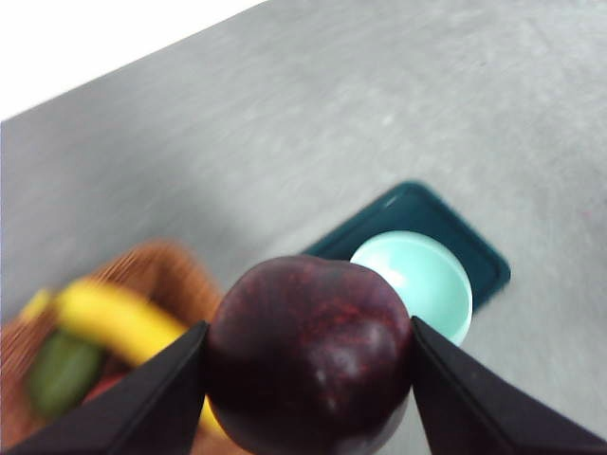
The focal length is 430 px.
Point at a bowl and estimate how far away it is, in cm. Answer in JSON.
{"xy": [422, 281], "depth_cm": 44.6}
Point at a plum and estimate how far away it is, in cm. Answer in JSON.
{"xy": [308, 364], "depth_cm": 9.0}
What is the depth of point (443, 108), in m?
0.586
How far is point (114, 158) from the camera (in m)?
0.511
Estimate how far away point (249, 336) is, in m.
0.096
